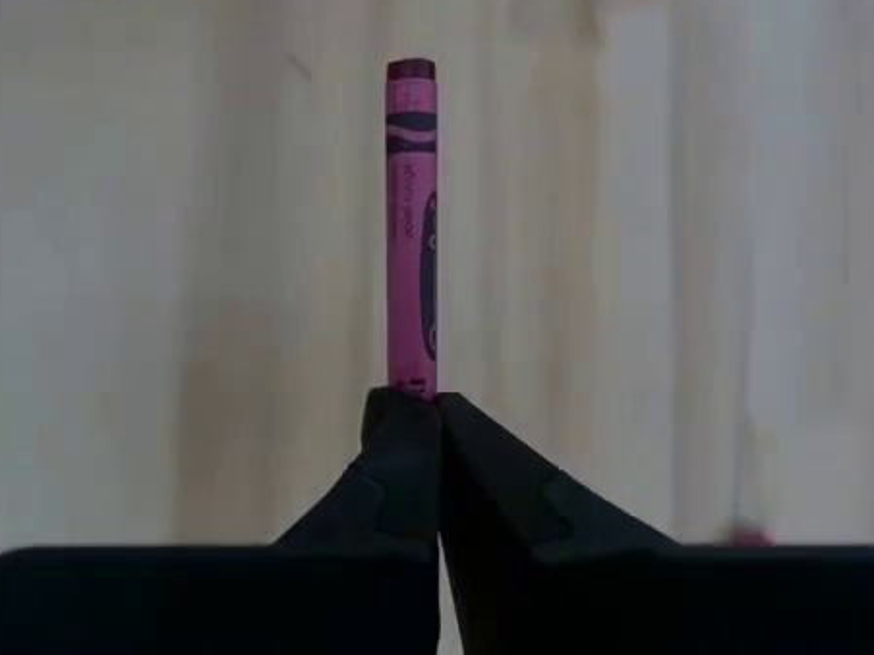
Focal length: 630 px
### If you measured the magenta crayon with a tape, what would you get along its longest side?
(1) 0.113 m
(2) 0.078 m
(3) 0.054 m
(3)

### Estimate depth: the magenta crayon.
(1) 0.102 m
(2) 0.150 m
(1)

